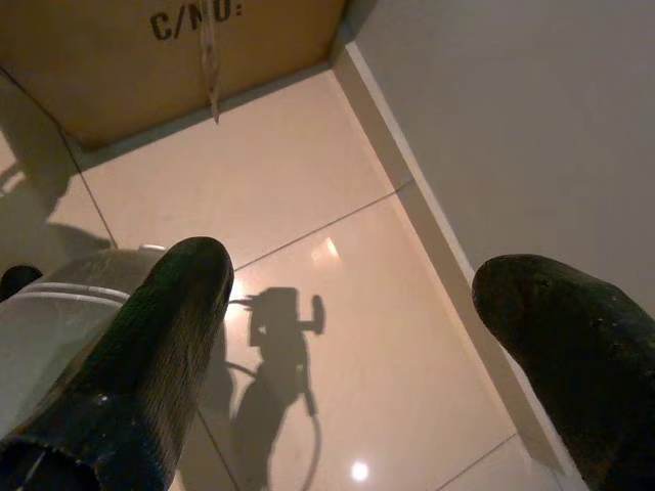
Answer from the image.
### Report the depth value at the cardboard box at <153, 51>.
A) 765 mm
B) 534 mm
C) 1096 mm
B

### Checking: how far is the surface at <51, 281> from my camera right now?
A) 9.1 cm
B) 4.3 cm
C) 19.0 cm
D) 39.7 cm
C

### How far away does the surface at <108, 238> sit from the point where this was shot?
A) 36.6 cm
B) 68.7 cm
B

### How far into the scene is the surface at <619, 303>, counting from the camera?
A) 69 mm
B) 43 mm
A

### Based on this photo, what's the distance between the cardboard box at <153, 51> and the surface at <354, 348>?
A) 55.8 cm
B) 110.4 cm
A

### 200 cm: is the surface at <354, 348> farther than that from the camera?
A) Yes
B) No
B

